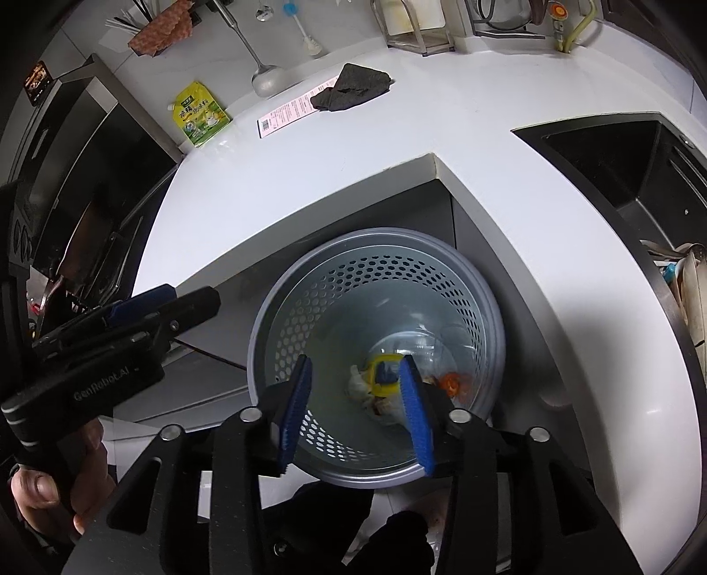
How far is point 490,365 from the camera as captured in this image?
0.653 ft

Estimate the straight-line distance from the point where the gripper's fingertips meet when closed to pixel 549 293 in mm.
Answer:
130

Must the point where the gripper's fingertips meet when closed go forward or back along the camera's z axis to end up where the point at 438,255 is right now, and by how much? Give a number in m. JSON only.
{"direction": "forward", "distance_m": 0.134}

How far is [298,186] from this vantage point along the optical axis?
275 millimetres

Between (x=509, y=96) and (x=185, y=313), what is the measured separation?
16.47 inches

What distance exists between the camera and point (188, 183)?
452 millimetres

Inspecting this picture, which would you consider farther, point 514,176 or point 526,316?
point 526,316

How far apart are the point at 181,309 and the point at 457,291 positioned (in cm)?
26.1

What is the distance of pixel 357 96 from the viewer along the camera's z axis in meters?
0.329

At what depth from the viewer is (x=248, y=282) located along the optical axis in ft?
1.147

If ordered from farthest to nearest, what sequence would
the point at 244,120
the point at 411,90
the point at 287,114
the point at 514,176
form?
1. the point at 244,120
2. the point at 287,114
3. the point at 411,90
4. the point at 514,176

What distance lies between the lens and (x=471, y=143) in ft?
0.713

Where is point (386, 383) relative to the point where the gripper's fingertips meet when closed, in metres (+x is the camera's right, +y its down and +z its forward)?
(0.050, 0.096, 0.299)

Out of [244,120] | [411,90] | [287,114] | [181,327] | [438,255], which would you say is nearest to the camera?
[181,327]

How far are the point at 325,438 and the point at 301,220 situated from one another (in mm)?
244

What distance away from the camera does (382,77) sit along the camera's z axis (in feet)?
1.074

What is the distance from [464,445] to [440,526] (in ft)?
2.908

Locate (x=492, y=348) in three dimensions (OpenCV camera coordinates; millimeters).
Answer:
(113, 38, 202)

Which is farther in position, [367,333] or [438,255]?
[367,333]

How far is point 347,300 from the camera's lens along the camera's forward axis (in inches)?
15.58

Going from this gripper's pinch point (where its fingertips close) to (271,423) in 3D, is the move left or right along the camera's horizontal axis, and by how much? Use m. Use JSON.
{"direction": "left", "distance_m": 0.027}

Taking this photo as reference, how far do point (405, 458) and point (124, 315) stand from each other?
0.268 metres

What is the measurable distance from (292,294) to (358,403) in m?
0.236

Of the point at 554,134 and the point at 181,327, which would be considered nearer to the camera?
the point at 181,327

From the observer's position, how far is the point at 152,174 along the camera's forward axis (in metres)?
0.559

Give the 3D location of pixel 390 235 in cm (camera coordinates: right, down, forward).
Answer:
(3.9, -7.2, 28.6)

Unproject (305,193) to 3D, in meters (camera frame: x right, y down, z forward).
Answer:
(-0.051, -0.112, 0.264)
